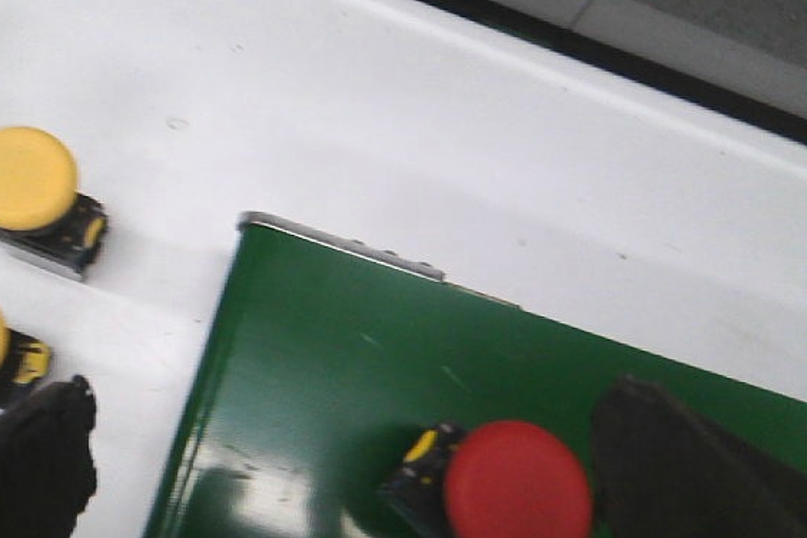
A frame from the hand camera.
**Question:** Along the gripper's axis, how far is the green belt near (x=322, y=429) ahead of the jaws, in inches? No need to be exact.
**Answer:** It's 4 inches.

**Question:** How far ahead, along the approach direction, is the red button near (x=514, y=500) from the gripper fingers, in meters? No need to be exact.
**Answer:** Looks like 0.04 meters.

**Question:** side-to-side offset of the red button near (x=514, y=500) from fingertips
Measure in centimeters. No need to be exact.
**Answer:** 4 centimeters right.

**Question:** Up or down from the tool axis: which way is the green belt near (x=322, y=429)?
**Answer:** It's down in the gripper's frame.

